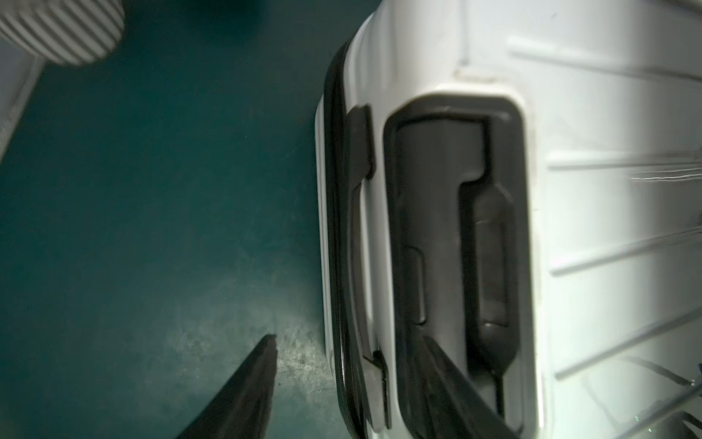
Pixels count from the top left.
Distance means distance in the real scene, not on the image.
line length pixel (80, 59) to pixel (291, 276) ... 30.8 cm.
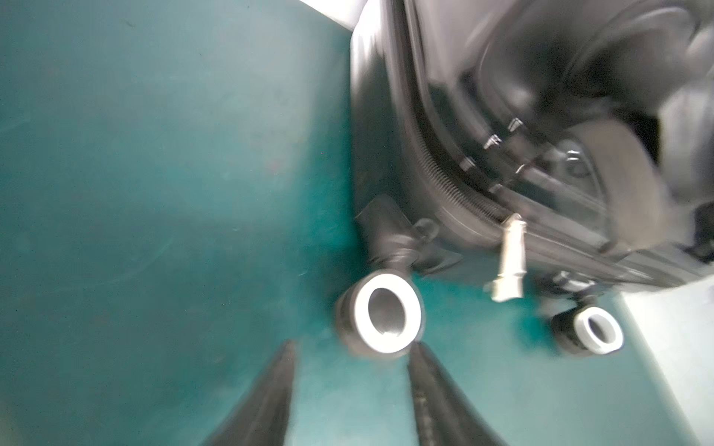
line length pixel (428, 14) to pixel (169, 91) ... 21.7 cm.
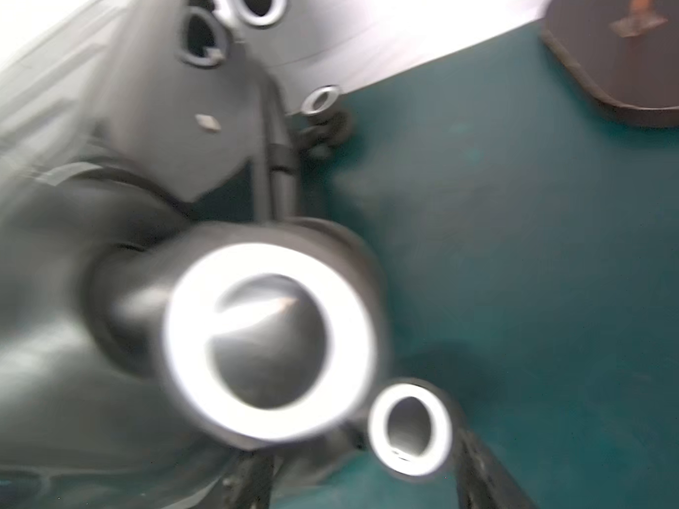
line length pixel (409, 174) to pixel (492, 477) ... 32.3 cm.
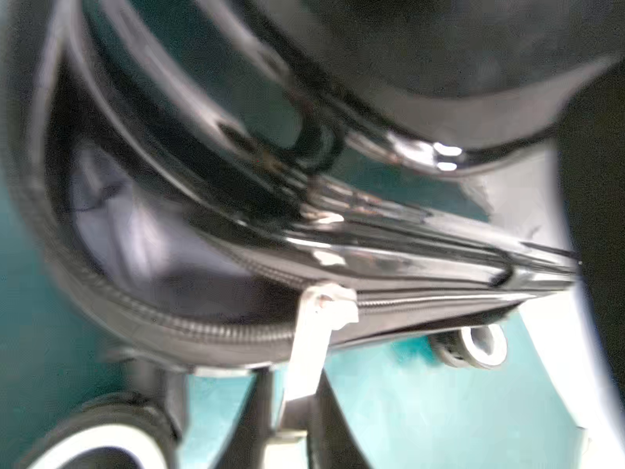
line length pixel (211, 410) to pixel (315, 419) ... 11.0 cm.
